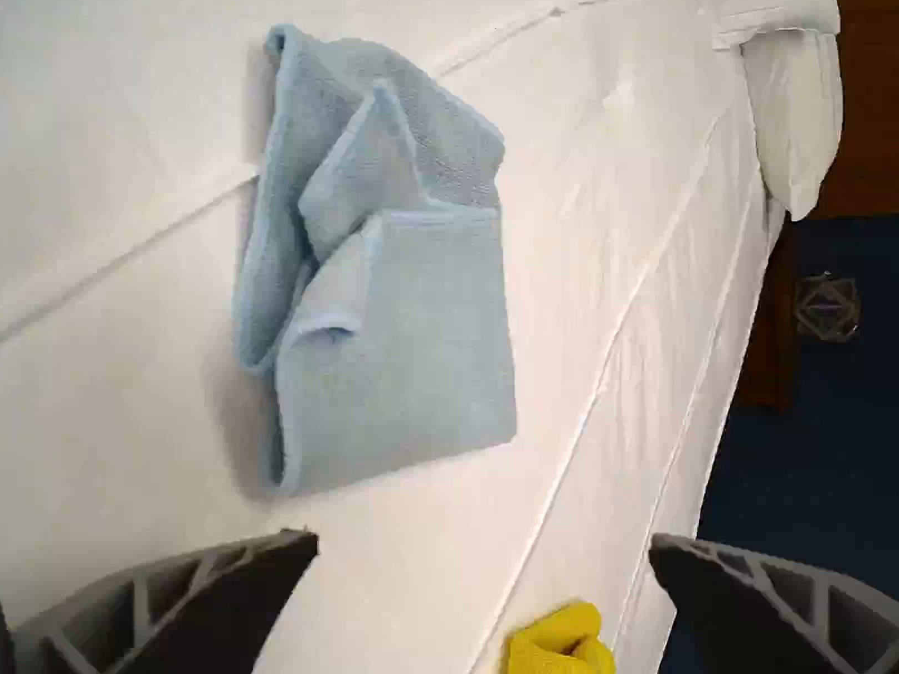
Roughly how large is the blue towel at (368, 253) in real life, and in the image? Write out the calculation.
Physical size: about 15.9 cm
Opposite edges: (359, 40), (379, 472)
Size in the image = sqrt((379 - 359)^2 + (472 - 40)^2) = 432 px
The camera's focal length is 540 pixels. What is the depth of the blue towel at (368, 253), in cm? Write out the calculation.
Depth = focal length * physical size / size in the image = 540 * 15.9 / 432 = 19.9 cm
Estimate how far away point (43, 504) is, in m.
0.110
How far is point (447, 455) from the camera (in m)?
0.236
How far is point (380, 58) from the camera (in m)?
0.192
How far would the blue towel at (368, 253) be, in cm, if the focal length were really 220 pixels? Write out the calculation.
Depth = focal length * physical size / size in the image = 220 * 15.9 / 432 = 8.1 cm
